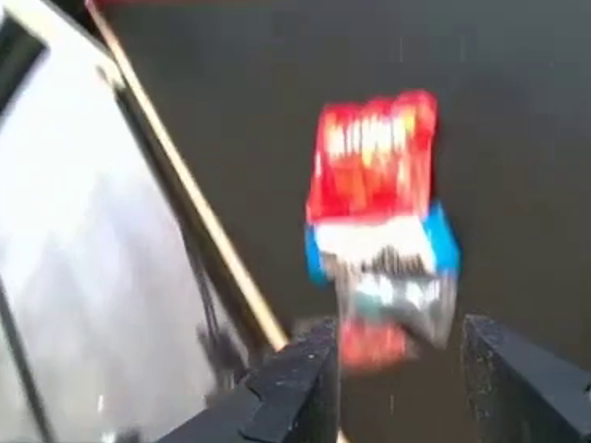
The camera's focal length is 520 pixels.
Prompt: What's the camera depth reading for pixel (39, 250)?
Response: The distance between the lens and pixel (39, 250) is 2055 mm.

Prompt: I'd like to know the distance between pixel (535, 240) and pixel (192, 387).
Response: The vector from pixel (535, 240) to pixel (192, 387) has a length of 1397 mm.

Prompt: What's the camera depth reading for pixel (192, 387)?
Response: The scene depth at pixel (192, 387) is 1508 mm.

